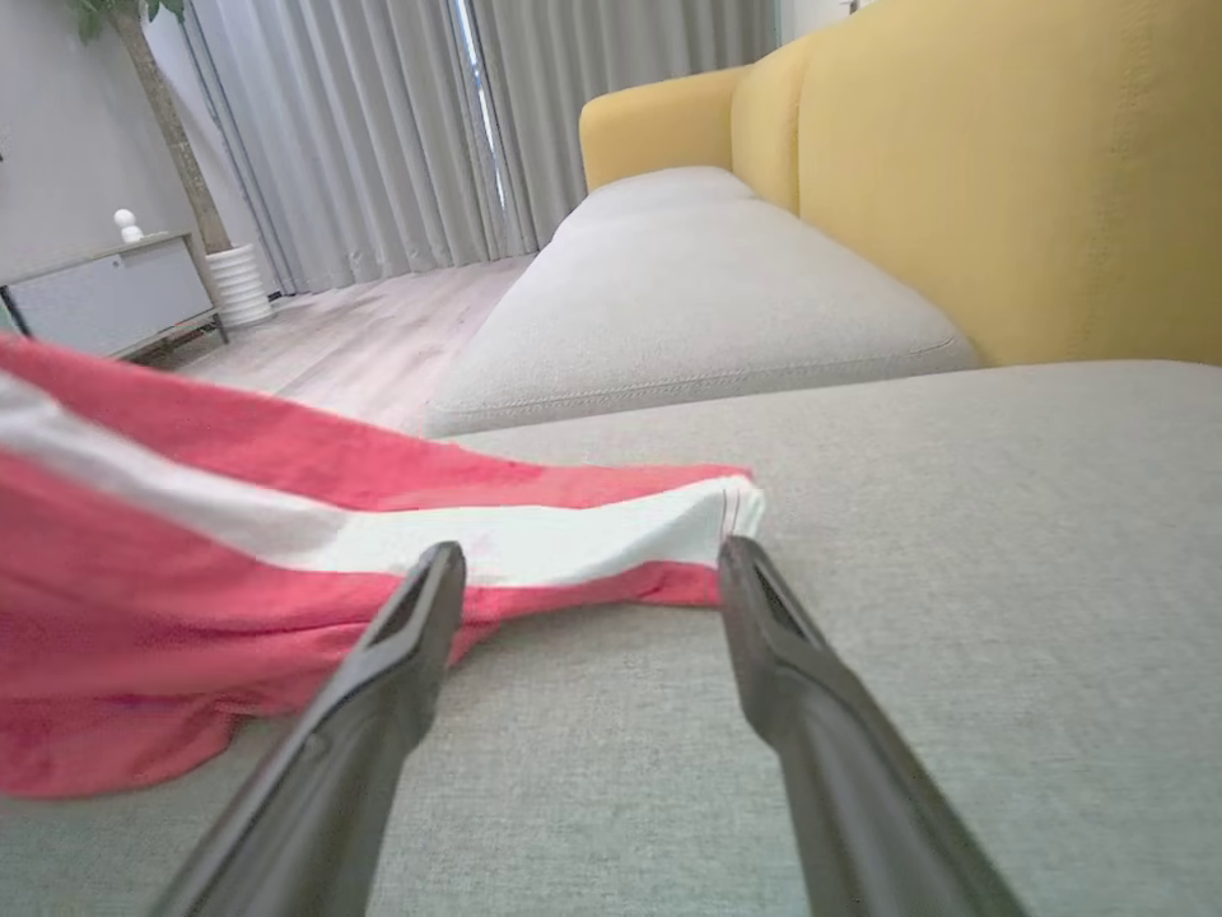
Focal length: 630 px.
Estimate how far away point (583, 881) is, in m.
0.167
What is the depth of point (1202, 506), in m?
0.250
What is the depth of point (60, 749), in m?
0.204
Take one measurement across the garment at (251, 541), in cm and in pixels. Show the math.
True span ~ 13.3 cm
Edges: (213, 756), (278, 397)
Span in pixels = sqrt((278 - 213)**2 + (756 - 397)**2) = 365 px
